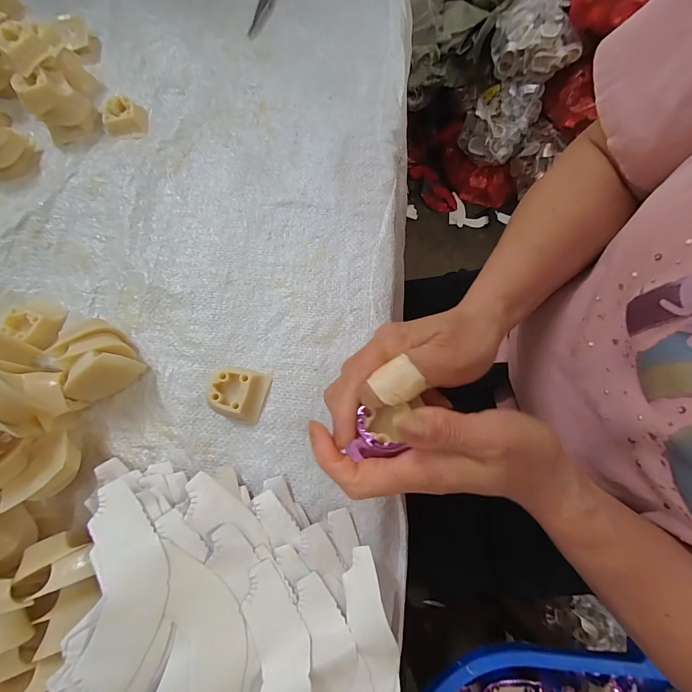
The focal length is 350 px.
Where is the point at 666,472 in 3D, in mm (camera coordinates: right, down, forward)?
(172, 68, 188)

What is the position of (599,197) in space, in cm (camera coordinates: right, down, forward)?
(17.8, -10.5, 24.6)

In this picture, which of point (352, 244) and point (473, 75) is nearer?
point (352, 244)

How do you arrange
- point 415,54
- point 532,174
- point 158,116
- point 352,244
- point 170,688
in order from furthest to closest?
point 532,174 → point 415,54 → point 158,116 → point 352,244 → point 170,688

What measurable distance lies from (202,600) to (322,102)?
0.43 meters

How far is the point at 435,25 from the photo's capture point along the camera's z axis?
34.95 inches

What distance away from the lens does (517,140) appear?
1012 millimetres

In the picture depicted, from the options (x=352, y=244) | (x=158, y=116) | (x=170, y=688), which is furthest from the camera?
(x=158, y=116)

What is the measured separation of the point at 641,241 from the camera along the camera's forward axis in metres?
0.20

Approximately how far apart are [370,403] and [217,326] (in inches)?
6.87

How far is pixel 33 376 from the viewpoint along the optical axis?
24.5cm

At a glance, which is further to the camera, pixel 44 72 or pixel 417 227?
pixel 417 227

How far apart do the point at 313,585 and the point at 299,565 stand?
16mm

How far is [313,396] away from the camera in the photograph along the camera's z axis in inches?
10.81

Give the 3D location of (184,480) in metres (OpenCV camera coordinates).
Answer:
(-0.110, 0.092, 0.239)

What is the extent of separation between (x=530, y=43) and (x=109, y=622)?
1.26 meters

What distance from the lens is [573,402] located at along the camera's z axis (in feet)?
0.80

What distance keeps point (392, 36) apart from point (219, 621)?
543 mm

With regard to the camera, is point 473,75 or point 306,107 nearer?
point 306,107

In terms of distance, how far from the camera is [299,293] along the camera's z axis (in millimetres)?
299

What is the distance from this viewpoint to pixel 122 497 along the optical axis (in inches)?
8.42

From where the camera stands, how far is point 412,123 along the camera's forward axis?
3.790 ft

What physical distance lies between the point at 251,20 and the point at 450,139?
96.0cm
